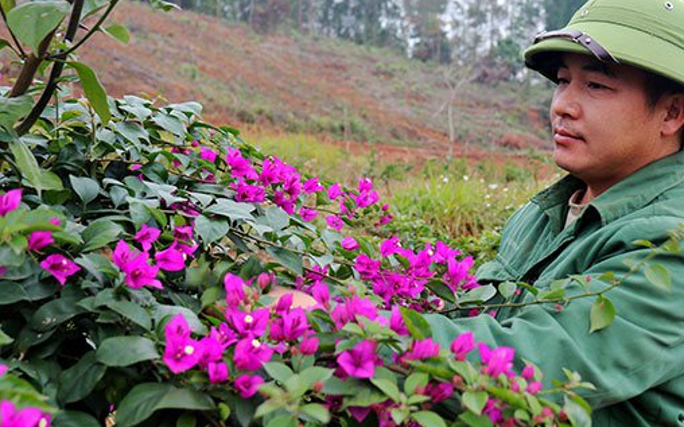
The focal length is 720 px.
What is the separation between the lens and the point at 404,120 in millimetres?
25646

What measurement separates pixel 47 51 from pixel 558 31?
0.86 m

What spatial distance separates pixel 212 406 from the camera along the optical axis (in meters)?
0.69

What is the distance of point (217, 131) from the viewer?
1459mm

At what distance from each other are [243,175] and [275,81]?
24.9 meters

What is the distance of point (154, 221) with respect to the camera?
0.99 metres

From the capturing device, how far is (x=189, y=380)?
69 centimetres

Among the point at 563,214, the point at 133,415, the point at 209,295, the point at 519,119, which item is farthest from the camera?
the point at 519,119

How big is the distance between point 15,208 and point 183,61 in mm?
23098

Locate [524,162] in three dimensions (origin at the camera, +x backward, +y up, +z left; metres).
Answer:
(-13.85, 0.99, -3.53)

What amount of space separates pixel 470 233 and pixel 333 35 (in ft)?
129

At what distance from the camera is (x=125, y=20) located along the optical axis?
23.6 m

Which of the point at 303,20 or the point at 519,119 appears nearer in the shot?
the point at 519,119

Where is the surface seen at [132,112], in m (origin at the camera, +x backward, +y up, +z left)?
(-1.27, 0.18, 0.37)

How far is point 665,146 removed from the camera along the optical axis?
4.37 ft

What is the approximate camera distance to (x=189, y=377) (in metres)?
0.72

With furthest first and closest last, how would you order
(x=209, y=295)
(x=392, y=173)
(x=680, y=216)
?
(x=392, y=173) > (x=680, y=216) > (x=209, y=295)

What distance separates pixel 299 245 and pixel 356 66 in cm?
3189

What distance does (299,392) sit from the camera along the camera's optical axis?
2.15 ft

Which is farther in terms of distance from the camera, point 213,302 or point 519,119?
point 519,119

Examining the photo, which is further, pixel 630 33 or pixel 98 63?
pixel 98 63

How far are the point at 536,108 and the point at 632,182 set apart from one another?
3240cm

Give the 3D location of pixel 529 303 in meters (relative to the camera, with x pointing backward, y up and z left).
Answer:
(-0.92, -0.12, -0.24)
